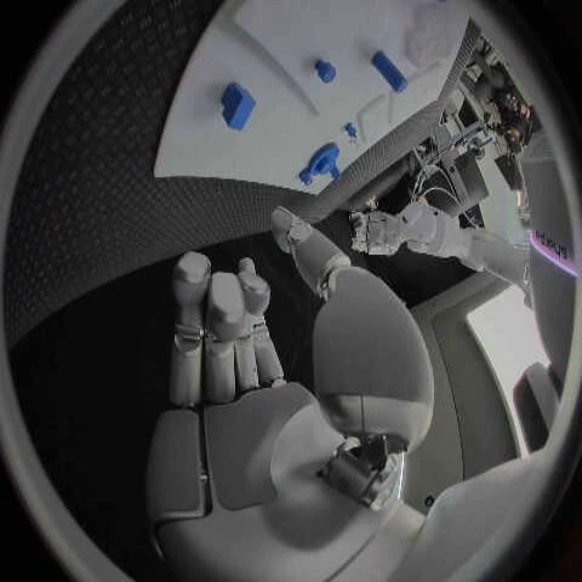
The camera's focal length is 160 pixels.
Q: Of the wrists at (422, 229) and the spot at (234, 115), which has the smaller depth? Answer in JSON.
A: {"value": "spot at (234, 115)"}
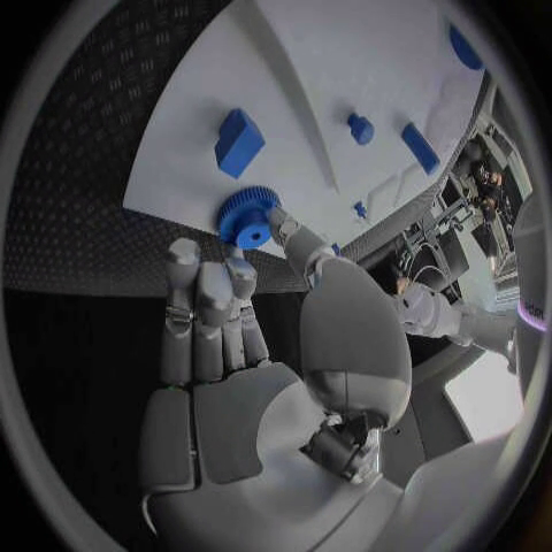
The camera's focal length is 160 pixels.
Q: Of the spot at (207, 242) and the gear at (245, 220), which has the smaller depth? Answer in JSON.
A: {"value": "gear at (245, 220)"}
